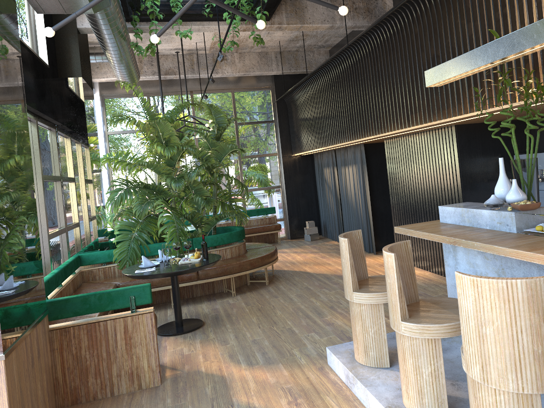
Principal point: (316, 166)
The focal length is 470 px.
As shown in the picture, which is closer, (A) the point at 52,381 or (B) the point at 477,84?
(A) the point at 52,381

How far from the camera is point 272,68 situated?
1085 centimetres

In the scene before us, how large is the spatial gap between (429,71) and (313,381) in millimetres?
2823

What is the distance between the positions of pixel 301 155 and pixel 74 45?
6.08m

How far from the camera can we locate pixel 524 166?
3.69 m

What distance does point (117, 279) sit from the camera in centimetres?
631

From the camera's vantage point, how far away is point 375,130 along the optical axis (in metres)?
6.97

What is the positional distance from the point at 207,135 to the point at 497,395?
6.43m

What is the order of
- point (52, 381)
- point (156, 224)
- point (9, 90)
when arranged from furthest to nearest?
1. point (156, 224)
2. point (52, 381)
3. point (9, 90)

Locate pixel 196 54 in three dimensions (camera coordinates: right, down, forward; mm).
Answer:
(-2652, -2453, 10348)

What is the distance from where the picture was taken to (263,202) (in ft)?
37.9

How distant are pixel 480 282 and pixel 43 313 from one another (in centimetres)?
328

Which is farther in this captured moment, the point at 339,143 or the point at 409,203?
the point at 339,143

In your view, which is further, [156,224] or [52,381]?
[156,224]

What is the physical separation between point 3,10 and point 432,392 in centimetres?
388

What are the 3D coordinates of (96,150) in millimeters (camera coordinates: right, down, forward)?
(-3381, -240, 7229)

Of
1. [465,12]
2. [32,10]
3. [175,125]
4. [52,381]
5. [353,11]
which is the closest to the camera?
[52,381]

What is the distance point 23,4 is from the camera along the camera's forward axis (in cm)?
540

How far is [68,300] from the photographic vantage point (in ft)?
12.4

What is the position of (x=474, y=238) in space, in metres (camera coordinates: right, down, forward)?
(1.13, 0.52, 3.38)

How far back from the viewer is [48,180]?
18.9 feet

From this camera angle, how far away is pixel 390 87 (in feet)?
21.0

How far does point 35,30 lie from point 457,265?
5.62 m
